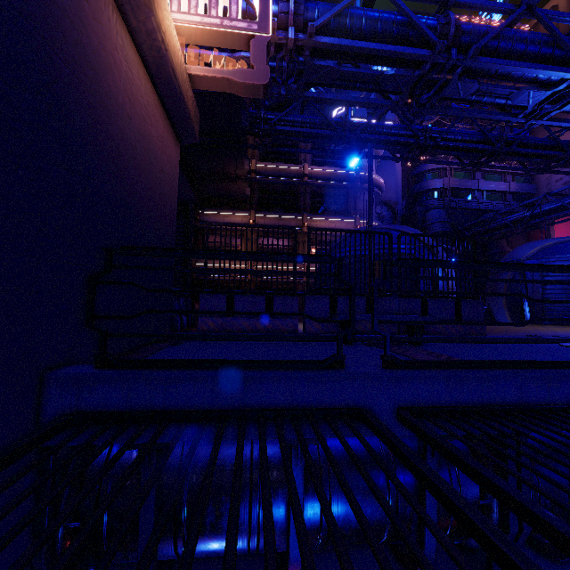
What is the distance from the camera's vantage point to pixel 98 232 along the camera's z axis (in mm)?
3572

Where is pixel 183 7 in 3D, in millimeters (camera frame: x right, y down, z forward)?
(-2390, -6502, 6680)

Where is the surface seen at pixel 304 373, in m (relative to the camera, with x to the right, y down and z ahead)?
(0.20, 0.92, 2.96)

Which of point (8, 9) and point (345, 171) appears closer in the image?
point (8, 9)

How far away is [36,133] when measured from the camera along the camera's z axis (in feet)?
8.27

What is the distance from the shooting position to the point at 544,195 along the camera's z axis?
2364cm

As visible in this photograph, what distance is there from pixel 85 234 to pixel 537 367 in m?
5.57

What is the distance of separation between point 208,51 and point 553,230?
42416 mm

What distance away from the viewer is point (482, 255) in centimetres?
3522

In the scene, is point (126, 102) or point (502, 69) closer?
point (126, 102)

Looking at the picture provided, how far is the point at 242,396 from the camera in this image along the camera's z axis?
287 centimetres

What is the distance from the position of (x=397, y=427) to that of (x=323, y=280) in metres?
12.5

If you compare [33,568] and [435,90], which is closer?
[33,568]

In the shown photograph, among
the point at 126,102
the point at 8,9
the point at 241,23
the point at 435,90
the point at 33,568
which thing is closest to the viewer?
the point at 8,9

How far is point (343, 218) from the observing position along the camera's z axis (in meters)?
26.8

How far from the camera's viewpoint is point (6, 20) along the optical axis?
7.20ft

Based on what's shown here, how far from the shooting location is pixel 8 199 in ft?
7.42

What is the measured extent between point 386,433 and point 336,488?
4.55 feet

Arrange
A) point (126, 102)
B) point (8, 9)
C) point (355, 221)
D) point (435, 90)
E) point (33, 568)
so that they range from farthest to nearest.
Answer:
point (355, 221)
point (435, 90)
point (126, 102)
point (33, 568)
point (8, 9)

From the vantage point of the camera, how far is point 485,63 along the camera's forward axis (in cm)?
890

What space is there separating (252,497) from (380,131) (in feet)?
62.6

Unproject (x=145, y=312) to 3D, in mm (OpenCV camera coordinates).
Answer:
(-1471, 287, 3008)

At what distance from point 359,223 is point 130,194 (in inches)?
973
